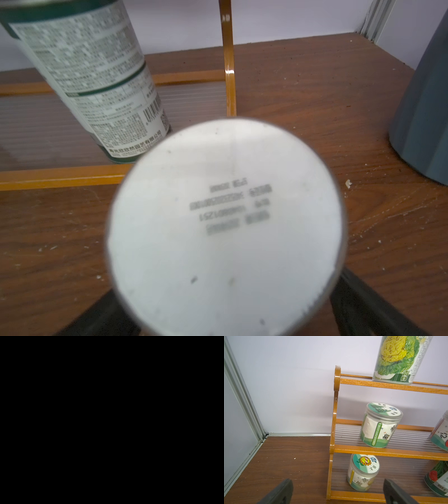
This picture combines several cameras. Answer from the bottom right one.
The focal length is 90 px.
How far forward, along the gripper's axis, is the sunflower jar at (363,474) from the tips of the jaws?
About 0.107 m, forward only.
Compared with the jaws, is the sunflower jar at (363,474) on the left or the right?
Confirmed: right.
